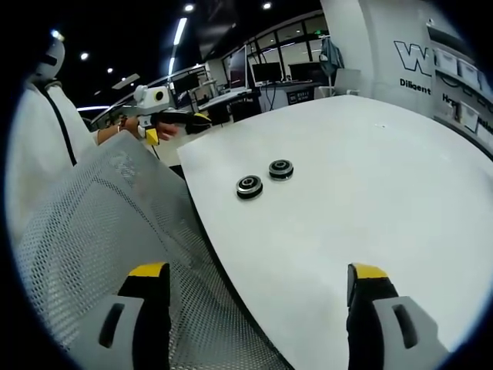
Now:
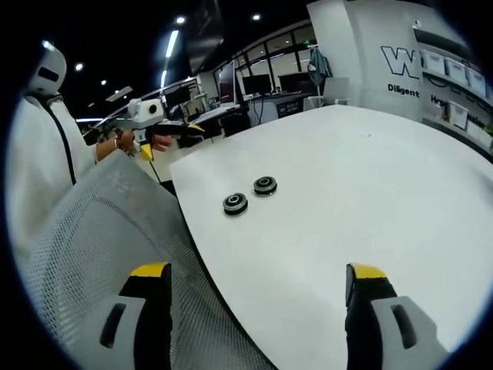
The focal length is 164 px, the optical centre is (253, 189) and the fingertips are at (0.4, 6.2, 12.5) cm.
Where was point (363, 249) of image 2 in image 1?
[372, 244]
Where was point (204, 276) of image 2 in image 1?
[213, 264]
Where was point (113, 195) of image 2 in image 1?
[116, 178]
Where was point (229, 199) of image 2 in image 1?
[242, 181]
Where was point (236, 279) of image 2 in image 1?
[249, 267]
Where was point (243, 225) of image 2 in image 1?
[257, 210]
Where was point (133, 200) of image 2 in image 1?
[138, 186]
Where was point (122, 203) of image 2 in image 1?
[126, 188]
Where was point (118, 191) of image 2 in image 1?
[123, 176]
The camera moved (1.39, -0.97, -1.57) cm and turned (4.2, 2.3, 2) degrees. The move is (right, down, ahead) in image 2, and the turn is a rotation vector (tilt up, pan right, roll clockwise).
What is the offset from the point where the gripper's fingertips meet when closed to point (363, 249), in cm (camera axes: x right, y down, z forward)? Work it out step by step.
Same point in image 1: (372, 244)
Lens distortion: too large to triangulate
Estimated depth ≈ 16.6 cm
Right of the camera ≈ 14.2 cm
Down from the camera ≈ 7.8 cm
From the fingertips = (right, down, depth) - fingertips = (14.2, 7.8, 16.6) - (0.4, 6.2, 12.5) = (13.8, 1.6, 4.1) cm
Would the fingertips close on that exact spot? no
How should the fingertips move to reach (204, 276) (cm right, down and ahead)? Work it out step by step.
Same point in image 1: (213, 264)
Lens distortion: too large to triangulate
Estimated depth ≈ 21.5 cm
Right of the camera ≈ -7.5 cm
Down from the camera ≈ 13.2 cm
From the fingertips = (right, down, depth) - fingertips = (-7.5, 13.2, 21.5) - (0.4, 6.2, 12.5) = (-7.9, 7.0, 9.0) cm
Would the fingertips close on that exact spot? no
